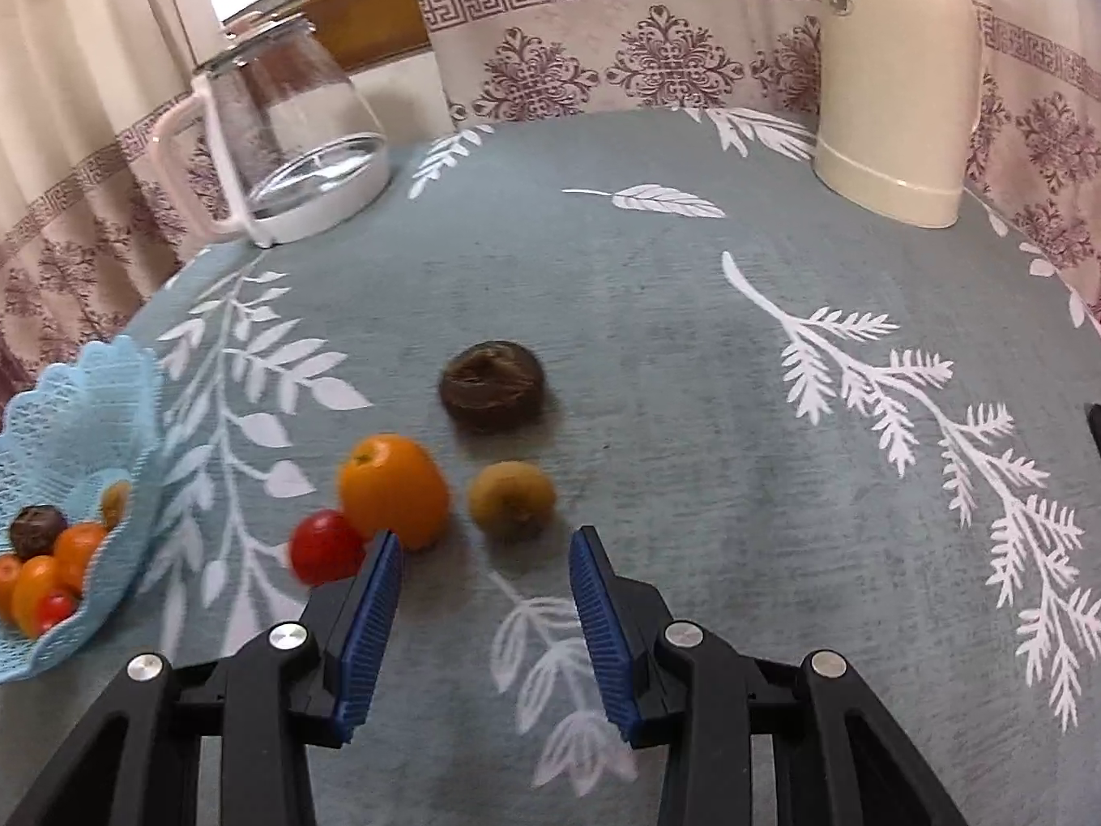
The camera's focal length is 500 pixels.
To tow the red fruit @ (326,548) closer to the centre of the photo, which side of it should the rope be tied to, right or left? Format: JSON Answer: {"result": "right"}
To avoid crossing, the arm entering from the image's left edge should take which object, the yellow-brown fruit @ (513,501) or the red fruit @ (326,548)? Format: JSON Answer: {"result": "the red fruit"}
